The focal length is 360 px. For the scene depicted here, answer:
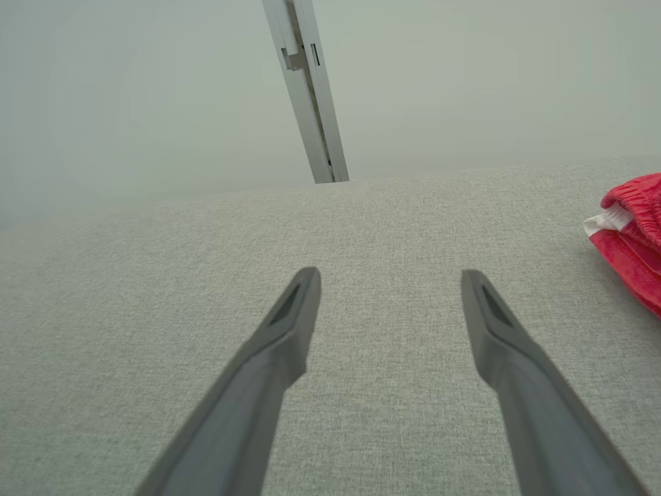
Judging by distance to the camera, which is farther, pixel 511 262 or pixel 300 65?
pixel 300 65

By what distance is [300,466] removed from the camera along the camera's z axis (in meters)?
0.17

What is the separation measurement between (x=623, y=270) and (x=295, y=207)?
0.989 ft

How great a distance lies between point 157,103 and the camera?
746 mm

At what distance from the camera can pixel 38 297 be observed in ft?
1.19

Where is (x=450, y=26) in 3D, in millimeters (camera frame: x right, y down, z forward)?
(201, -371, 573)

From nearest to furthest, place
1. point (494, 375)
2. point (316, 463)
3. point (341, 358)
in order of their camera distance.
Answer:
point (494, 375), point (316, 463), point (341, 358)

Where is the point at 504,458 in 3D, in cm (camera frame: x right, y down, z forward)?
(7.9, 9.6, 15.2)

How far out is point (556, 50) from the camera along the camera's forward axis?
0.55m

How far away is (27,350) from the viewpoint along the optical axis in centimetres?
29.8

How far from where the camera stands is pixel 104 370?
0.846ft

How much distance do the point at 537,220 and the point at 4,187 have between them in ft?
3.82

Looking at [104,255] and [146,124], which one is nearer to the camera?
[104,255]

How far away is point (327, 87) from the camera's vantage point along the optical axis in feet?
2.20

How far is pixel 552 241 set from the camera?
10.01 inches

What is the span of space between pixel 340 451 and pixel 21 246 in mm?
511

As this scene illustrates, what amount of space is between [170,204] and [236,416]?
484 millimetres

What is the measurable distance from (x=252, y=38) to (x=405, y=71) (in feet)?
0.90

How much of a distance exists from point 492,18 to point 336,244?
1.693 ft

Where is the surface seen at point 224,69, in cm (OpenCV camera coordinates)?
(-19.2, -32.8, 68.5)

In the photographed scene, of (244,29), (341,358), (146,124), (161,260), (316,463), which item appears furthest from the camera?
(146,124)

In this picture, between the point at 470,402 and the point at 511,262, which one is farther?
the point at 511,262

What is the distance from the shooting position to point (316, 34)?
0.62 m
